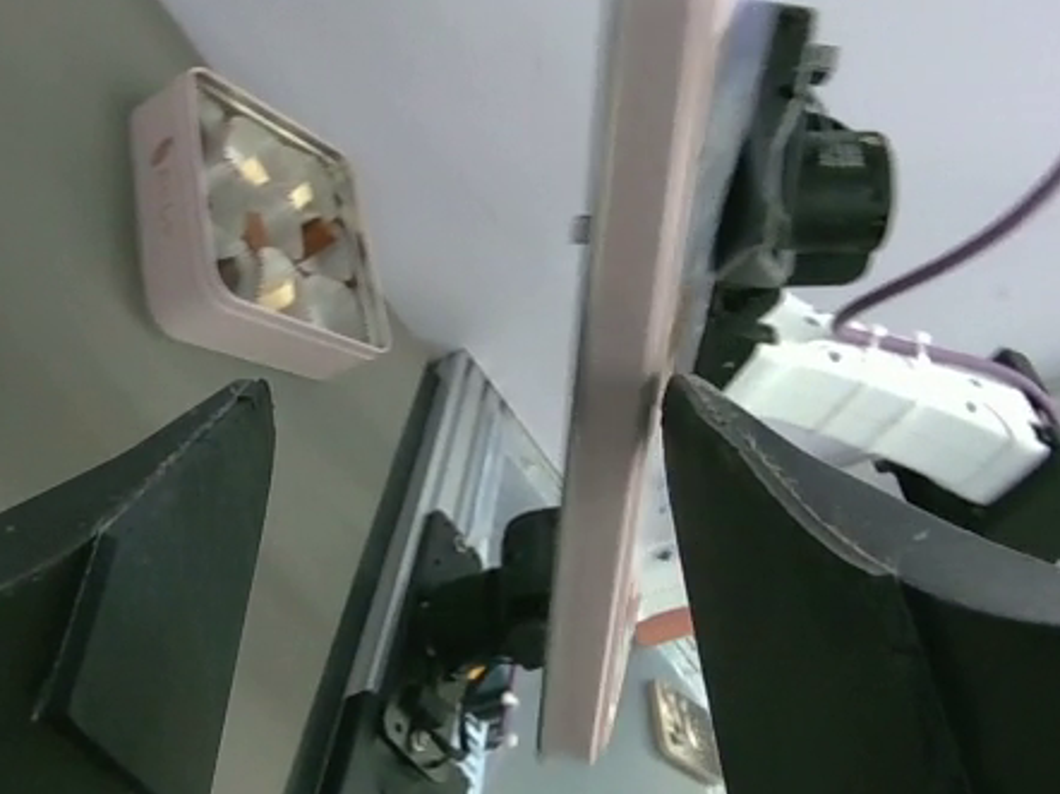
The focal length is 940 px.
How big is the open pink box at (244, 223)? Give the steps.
Real size: about 21.8 cm
Opposite edges: (205, 67), (282, 369)
Apparent size = sqrt((282 - 205)^2 + (369 - 67)^2) = 312 px
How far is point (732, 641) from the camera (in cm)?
10.6
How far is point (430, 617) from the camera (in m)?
0.653
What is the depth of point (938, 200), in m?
0.782
